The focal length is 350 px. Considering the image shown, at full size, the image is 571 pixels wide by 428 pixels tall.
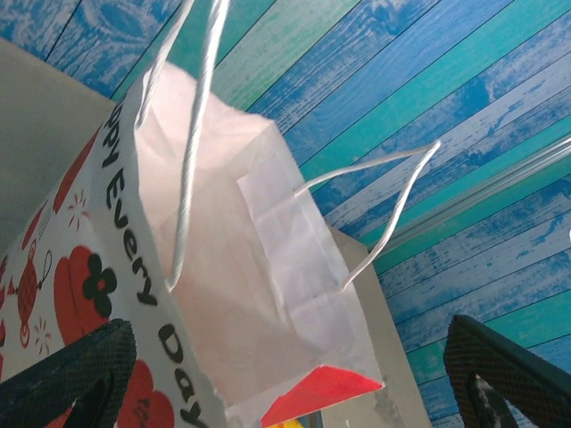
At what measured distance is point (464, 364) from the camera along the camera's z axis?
8.5 cm

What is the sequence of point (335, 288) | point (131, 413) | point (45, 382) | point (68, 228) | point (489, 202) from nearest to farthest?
point (45, 382) → point (131, 413) → point (68, 228) → point (335, 288) → point (489, 202)

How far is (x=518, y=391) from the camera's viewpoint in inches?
2.59

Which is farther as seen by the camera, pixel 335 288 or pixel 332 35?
pixel 332 35

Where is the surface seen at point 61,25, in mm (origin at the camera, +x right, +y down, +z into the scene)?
(-308, -257, 469)

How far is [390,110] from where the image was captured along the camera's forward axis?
702mm

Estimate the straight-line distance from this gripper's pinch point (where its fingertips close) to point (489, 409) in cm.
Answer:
5.0

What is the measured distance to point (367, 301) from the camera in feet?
2.857

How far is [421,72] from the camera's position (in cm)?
64.6

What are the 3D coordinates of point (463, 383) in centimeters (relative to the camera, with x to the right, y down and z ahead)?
(4.4, 4.2, 8.5)

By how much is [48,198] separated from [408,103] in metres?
0.650

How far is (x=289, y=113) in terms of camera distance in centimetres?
66.1

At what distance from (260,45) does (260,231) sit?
0.389 m

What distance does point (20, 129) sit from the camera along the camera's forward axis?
0.402 m

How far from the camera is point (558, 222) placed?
2.683ft

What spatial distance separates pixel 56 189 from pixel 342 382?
0.207m

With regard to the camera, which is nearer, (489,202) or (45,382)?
(45,382)

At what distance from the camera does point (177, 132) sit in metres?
0.246

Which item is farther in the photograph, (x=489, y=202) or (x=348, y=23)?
(x=489, y=202)

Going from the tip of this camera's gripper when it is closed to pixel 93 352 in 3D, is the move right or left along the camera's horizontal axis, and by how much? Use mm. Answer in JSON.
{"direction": "left", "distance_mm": 44}

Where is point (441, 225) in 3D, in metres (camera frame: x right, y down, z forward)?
(0.448, 0.031, 1.009)

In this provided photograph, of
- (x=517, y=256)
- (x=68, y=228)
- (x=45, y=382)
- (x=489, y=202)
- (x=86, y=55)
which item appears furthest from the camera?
(x=489, y=202)

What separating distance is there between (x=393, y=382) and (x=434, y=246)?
412 millimetres

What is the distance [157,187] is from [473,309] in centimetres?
85.8

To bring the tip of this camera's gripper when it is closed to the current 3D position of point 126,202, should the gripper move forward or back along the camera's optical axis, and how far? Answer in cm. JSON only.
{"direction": "forward", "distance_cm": 4.8}

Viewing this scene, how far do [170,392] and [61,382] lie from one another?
84mm

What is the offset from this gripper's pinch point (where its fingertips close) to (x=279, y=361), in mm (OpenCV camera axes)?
(-6, 77, 164)
